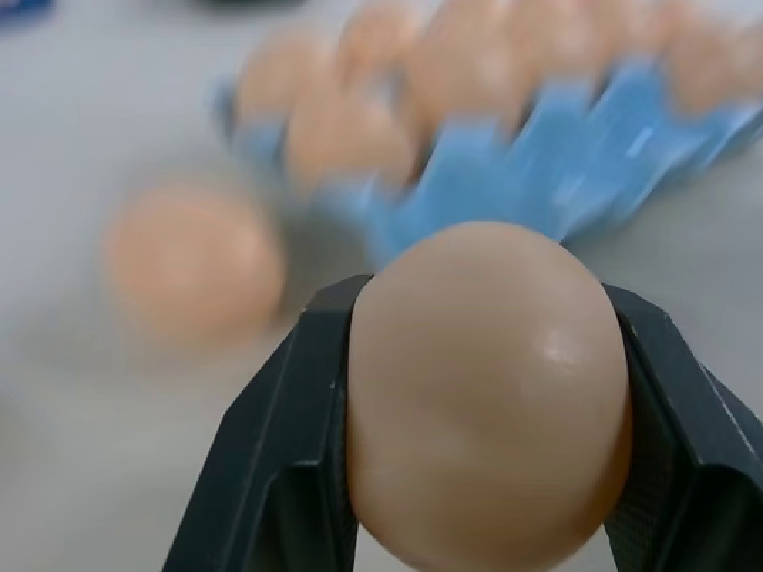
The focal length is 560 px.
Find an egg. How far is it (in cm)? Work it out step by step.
Position in the image: (491, 414)
Edge pixels: (349, 404), (629, 404)
Span in pixels = 629 - 349 = 280 px
Actual span ~ 3.3 cm
Depth = focal length * actual span / span in pixels = 560 * 3.3 / 280 = 6.6 cm
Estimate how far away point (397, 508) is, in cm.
6.3
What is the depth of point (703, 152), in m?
0.205
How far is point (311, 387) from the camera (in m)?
0.064
